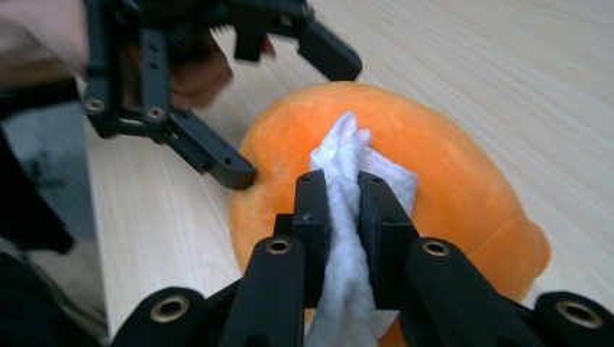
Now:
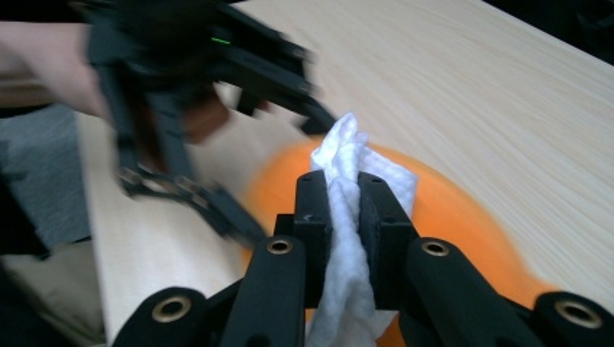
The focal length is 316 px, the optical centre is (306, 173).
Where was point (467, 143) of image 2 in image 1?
[494, 102]
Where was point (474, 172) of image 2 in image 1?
[504, 133]
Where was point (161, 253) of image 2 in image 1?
[161, 240]
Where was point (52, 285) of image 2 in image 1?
[71, 278]
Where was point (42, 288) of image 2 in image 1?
[62, 281]
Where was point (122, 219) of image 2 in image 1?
[124, 207]
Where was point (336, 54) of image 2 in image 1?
[344, 22]
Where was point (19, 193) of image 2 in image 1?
[63, 197]
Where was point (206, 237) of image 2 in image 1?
[207, 221]
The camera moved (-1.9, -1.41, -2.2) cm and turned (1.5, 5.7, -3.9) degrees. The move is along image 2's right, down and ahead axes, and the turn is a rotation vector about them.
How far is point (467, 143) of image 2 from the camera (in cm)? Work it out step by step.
In image 1: (494, 102)
Lens distortion: small
Corrected for the turn = (494, 102) rotated by (-1.5, -5.7, 3.9) degrees = (457, 125)
Shift in y = 125 - 143 = -18 px
Pixels from centre = 125 - 173 = -48 px
Depth = (focal length * move down - pixels from centre * move ahead) / shift = (316 * (-1.41) - (-48) * (-2.2)) / (-18) = (-445.56 - 105.6) / (-18) = -551.16 / (-18) = 30.6 cm
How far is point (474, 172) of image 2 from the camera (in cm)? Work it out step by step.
In image 1: (504, 133)
Lens distortion: small
Corrected for the turn = (504, 133) rotated by (-1.5, -5.7, 3.9) degrees = (464, 155)
Shift in y = 155 - 172 = -17 px
Pixels from centre = 155 - 173 = -18 px
Depth = (focal length * move down - pixels from centre * move ahead) / shift = (316 * (-1.41) - (-18) * (-2.2)) / (-17) = (-445.56 - 39.6) / (-17) = -485.16 / (-17) = 28.5 cm
